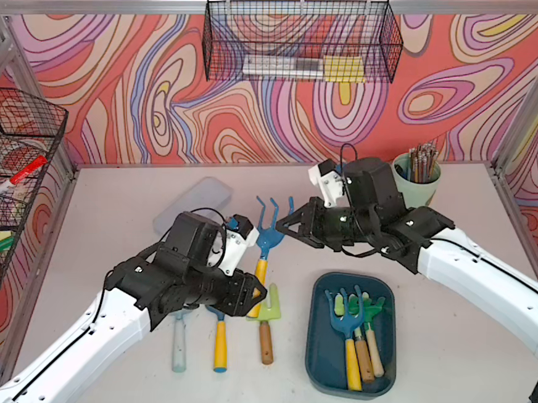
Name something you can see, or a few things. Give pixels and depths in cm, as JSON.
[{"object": "teal storage box", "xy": [326, 366], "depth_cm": 87.0}, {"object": "pencils in cup", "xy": [422, 158], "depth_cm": 99.5}, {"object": "blue tool yellow handle", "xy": [347, 323], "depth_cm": 92.6}, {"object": "yellow eraser in basket", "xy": [351, 65], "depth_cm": 92.7}]
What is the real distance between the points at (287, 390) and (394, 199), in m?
0.449
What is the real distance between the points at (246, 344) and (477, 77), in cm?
80.7
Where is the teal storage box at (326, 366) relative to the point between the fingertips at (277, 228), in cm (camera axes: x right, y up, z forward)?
9.5, -26.9, 8.1
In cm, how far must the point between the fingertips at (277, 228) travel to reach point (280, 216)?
2.2
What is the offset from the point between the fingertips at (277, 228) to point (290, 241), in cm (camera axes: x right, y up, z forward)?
2.0, -2.2, -2.8
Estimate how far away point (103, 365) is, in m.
0.488
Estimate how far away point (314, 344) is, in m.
0.895
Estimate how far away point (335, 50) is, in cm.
102.6
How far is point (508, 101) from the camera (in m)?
1.124
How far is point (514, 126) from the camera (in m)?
1.178
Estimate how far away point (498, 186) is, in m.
1.223
